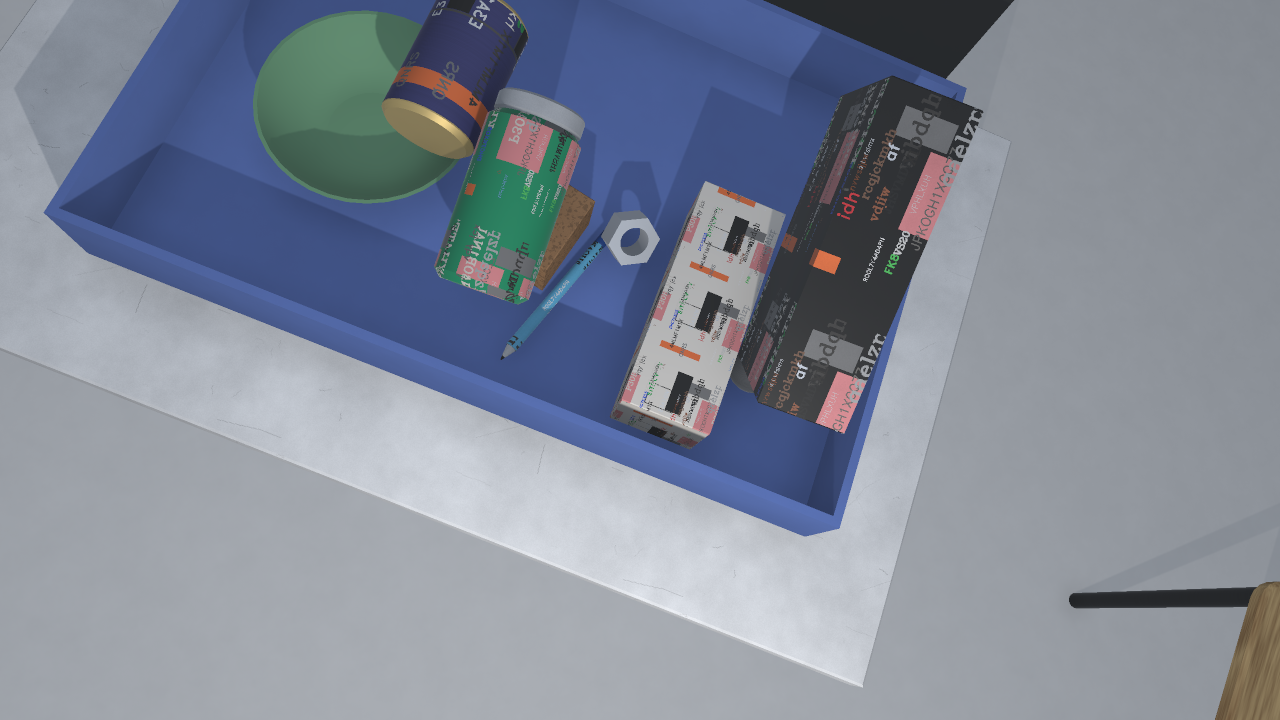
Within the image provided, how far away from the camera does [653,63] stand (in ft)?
2.710

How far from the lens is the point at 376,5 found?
31.32 inches

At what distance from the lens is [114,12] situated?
2.485ft

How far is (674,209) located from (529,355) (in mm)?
182

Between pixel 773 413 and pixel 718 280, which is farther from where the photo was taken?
pixel 773 413

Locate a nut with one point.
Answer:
[641, 244]

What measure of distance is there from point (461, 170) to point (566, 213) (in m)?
0.111

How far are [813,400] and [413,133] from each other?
365 mm

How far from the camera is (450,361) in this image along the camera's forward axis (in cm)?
72.4

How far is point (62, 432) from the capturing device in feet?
4.940

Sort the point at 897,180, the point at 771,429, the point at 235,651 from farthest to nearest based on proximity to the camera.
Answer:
the point at 235,651 → the point at 771,429 → the point at 897,180

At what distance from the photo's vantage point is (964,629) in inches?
65.75

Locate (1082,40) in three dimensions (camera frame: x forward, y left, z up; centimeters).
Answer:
(207.6, -100.2, 72.3)

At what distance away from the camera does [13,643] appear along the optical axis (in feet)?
4.641

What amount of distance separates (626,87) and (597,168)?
0.085 meters

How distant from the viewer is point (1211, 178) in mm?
2034

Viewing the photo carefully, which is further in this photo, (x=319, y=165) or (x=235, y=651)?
(x=235, y=651)

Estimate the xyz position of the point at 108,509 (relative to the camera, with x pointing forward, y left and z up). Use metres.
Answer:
(1.487, 0.862, -0.242)
